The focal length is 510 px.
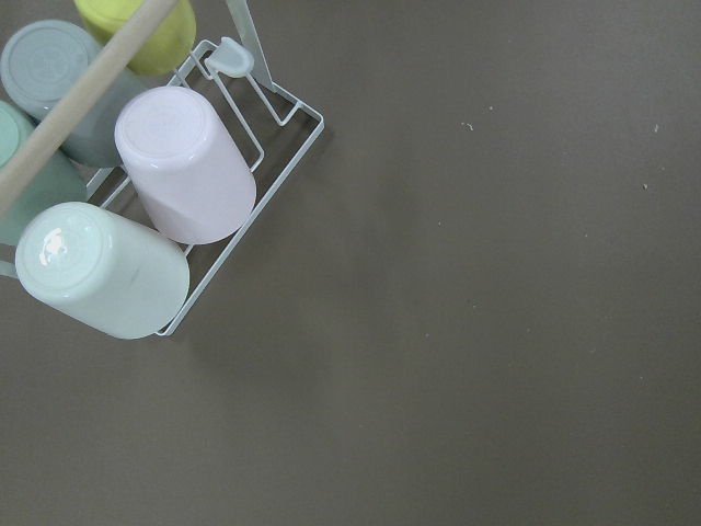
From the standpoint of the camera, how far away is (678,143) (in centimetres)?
45.0

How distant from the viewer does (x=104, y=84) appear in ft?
0.915

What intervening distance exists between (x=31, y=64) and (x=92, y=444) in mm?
286

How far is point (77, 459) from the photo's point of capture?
16.00 inches

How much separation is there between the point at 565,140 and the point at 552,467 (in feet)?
0.907

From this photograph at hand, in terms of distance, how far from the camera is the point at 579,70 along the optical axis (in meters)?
0.460

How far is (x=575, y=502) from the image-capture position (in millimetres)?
403

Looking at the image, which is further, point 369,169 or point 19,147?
point 369,169

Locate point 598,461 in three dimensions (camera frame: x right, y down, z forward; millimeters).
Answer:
(198, 157, 408)

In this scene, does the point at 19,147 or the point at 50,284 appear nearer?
the point at 50,284

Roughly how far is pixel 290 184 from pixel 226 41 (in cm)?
16.2

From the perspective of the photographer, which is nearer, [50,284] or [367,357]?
[50,284]

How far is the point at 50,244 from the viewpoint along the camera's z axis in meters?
0.269

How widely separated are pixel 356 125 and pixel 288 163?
0.229 ft

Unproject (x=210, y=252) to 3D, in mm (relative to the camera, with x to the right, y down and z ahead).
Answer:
(-119, -11, 433)

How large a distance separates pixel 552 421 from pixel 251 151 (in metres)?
0.338

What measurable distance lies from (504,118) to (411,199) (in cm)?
11.2

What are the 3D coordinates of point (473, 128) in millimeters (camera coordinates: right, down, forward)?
(109, -121, 451)

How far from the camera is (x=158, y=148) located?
27.8 centimetres

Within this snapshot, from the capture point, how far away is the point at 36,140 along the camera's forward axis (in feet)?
0.880

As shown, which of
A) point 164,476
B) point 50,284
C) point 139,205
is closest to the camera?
point 50,284

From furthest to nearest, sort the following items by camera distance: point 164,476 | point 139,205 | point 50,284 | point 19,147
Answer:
point 139,205
point 164,476
point 19,147
point 50,284

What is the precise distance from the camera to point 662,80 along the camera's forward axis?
0.459 m
